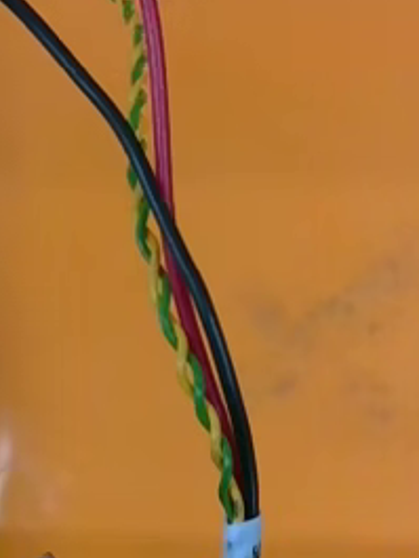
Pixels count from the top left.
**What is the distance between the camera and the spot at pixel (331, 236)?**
About 28.1 centimeters.

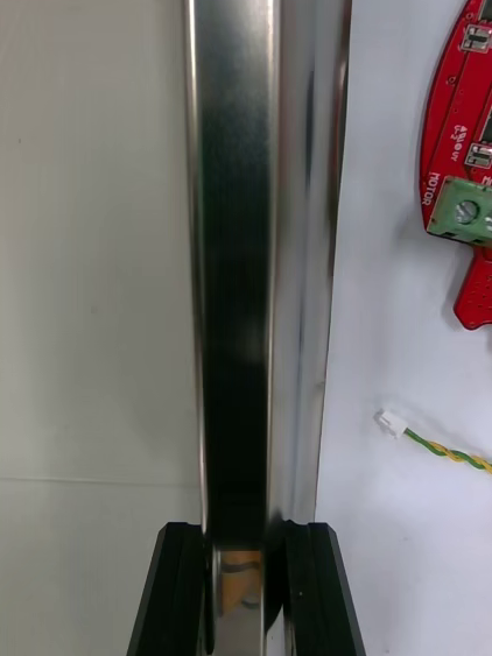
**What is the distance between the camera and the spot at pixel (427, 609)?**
About 12.6 centimeters.

